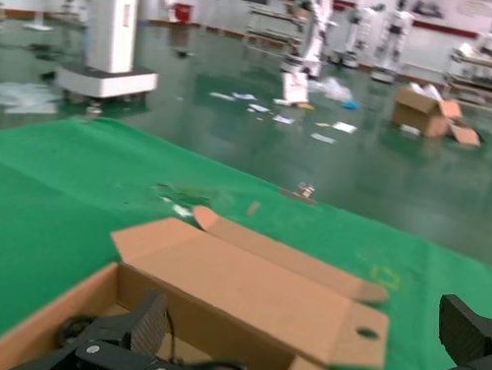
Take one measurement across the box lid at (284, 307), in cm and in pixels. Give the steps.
Real size ≈ 31.9 cm
Endpoints: (122, 231), (383, 354)
Apparent size = √((383 - 122)² + (354 - 231)²) = 289 px
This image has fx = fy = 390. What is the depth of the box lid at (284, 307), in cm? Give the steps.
Depth = focal length · real size / apparent size = 390 · 31.9 / 289 = 43.0 cm
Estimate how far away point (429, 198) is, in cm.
271.8
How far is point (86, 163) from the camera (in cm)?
68.7
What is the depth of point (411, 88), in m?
4.033
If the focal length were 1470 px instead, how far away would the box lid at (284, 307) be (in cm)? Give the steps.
Depth = focal length · real size / apparent size = 1470 · 31.9 / 289 = 162.3 cm
